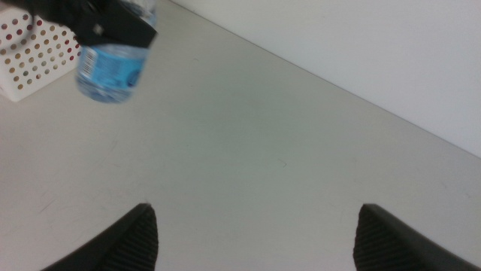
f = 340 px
Give the lateral move that would center the gripper on the bottle. Give it in inches. -> 5.2 inches left
If we only count the gripper's forward direction, how far is the bottle from the fingertips in inches? -> 9.0 inches
